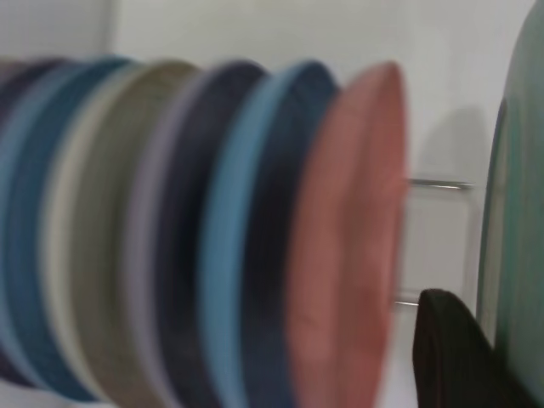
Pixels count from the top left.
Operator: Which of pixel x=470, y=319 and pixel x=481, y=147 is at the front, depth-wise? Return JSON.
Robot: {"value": "pixel x=470, y=319"}
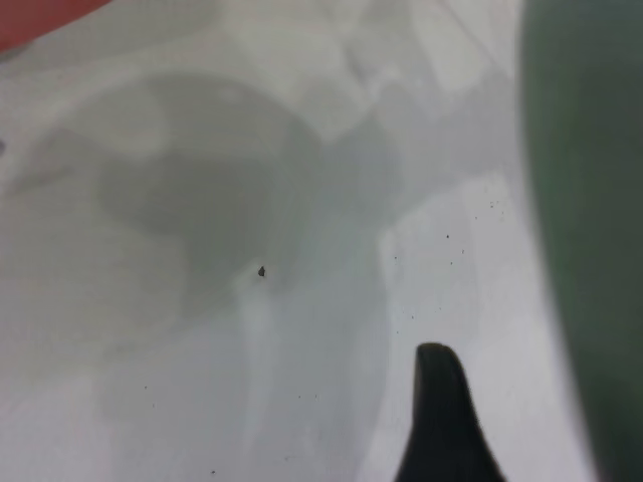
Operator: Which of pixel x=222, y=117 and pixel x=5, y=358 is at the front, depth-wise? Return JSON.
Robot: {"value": "pixel x=5, y=358"}
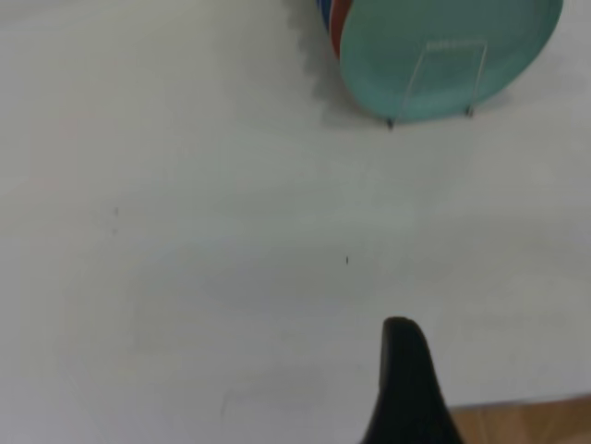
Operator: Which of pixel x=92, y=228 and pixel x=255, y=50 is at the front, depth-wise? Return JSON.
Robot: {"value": "pixel x=92, y=228"}
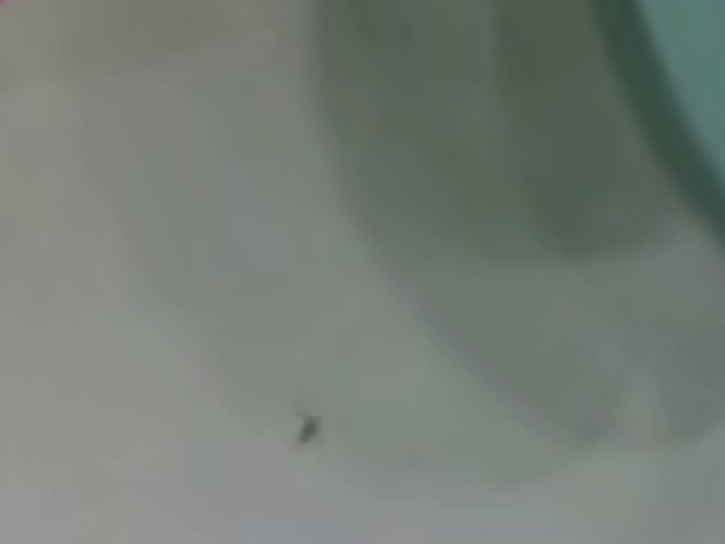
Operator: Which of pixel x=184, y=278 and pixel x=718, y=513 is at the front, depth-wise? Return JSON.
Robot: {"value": "pixel x=184, y=278"}
